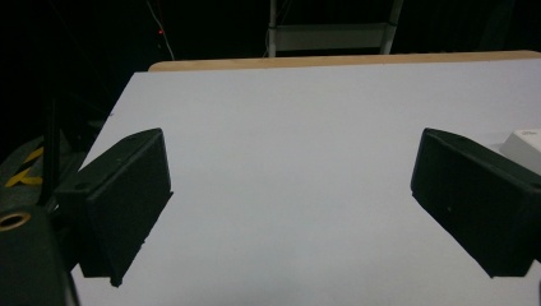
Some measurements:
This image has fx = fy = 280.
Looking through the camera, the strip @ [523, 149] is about 264 millimetres away.
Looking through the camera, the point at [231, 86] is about 406 millimetres away.
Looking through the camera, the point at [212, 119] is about 334 millimetres away.
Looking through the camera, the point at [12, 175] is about 1344 millimetres away.
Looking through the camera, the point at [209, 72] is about 445 millimetres away.
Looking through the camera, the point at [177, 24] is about 1824 millimetres away.
